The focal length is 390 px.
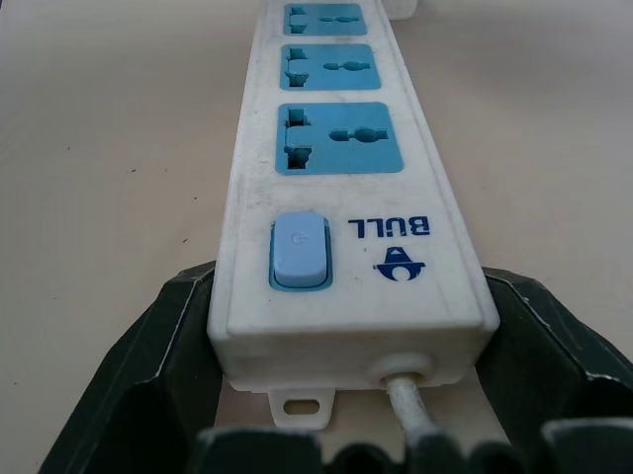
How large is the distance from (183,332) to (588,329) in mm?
67

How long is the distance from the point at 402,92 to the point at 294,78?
3.5cm

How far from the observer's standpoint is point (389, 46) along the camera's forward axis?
0.14 meters

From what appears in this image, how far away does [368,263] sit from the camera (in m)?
0.08

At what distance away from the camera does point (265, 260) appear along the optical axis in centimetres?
7.8

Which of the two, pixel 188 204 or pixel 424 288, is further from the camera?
pixel 188 204

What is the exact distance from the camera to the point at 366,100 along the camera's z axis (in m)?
0.12

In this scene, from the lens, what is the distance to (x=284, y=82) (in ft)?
0.41

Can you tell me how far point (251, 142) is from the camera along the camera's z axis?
10.4 cm

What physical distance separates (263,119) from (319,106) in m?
0.02

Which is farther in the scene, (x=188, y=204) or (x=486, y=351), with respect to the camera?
(x=188, y=204)

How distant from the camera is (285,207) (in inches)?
3.45

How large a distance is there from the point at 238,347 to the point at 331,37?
4.78 inches

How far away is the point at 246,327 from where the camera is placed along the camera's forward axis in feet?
0.23

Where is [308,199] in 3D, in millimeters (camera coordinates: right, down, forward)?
(-1, -8, 89)

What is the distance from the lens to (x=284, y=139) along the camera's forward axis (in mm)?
104

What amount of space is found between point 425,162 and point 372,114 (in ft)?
0.08

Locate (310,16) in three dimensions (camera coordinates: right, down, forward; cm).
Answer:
(-0.1, -8.9, 15.6)

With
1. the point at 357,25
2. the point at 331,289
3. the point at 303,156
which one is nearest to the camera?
the point at 331,289

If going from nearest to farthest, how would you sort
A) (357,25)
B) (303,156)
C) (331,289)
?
(331,289) → (303,156) → (357,25)

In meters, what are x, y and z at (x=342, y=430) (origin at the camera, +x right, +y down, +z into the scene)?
(0.008, 0.048, 0.096)

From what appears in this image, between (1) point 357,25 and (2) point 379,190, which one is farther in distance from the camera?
(1) point 357,25

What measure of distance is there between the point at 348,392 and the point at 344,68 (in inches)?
3.96
